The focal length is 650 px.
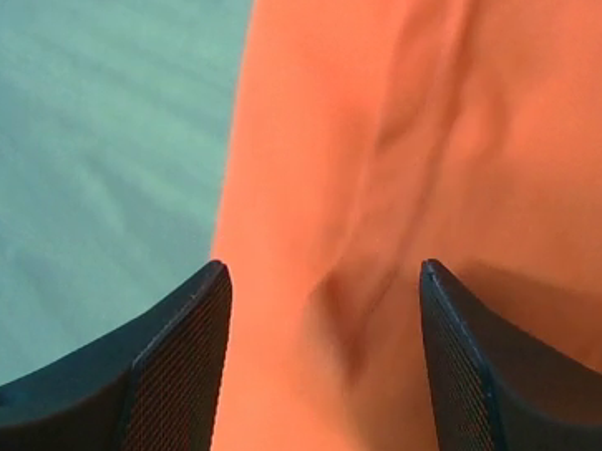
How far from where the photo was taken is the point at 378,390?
18.1 cm

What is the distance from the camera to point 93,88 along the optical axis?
0.297 meters

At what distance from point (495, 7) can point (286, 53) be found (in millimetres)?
69

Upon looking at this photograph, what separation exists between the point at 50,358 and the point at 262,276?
0.590 ft

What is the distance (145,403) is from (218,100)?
162 mm

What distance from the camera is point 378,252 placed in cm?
17.6

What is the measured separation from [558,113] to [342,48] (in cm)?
6.6

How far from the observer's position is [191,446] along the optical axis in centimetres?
11.6

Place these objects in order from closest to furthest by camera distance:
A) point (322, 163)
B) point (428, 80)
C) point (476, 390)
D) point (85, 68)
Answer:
point (476, 390) → point (428, 80) → point (322, 163) → point (85, 68)

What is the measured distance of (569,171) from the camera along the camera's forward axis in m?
0.140

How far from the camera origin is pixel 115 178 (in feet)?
0.947

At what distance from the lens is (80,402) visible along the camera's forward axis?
3.01 inches

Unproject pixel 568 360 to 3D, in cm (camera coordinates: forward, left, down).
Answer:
(8.7, -3.6, 1.8)

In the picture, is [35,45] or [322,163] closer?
[322,163]

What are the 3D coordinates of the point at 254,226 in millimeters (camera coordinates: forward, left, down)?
(214, 15, 0)

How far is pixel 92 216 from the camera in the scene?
0.998 ft

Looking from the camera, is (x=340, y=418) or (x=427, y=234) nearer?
(x=427, y=234)

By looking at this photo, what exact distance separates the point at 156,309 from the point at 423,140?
8.1 centimetres

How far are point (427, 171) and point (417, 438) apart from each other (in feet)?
0.233

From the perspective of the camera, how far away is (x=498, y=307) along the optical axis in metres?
0.154

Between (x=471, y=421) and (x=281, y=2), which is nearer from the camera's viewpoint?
(x=471, y=421)

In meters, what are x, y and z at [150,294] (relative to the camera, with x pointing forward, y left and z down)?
(0.275, 0.062, 0.028)

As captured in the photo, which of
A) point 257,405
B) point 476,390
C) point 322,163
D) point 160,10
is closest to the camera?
point 476,390
